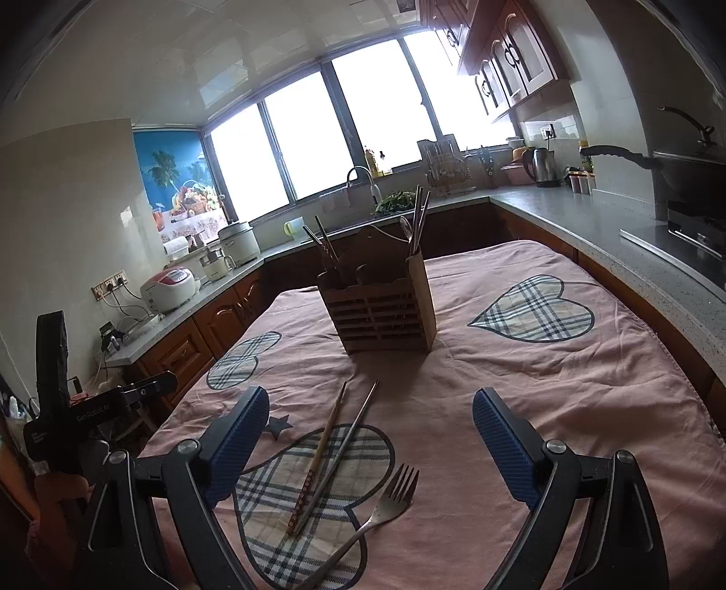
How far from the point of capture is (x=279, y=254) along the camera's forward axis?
66.50 inches

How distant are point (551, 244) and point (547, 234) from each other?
0.033 m

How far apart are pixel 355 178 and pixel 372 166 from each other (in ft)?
0.508

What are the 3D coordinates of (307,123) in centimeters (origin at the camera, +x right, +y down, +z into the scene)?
(-51.6, -158.9, 193.8)

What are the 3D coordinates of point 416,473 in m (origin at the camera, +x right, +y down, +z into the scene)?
(0.043, 0.144, 0.217)

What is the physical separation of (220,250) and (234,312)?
1.702 feet

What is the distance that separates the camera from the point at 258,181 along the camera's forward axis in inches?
88.11

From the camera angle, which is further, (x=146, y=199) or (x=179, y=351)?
(x=146, y=199)

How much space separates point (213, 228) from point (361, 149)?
146.1cm

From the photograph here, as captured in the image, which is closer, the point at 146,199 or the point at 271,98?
the point at 146,199

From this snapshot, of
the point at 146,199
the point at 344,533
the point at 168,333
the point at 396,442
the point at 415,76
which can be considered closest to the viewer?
the point at 344,533

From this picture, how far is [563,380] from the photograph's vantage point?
24.2 centimetres

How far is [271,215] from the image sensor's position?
2320 mm

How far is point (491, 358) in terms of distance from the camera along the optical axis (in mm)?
330

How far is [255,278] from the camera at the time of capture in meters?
1.628

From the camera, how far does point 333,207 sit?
6.614 feet

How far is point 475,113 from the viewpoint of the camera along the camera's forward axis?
5.363ft

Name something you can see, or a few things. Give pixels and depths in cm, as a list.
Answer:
- slatted wooden utensil holder (381, 316): 39.6 cm
- wooden chopstick (319, 453): 27.7 cm
- pink tablecloth (522, 386): 26.4 cm
- metal chopstick (343, 449): 27.4 cm
- metal fork (377, 515): 19.5 cm
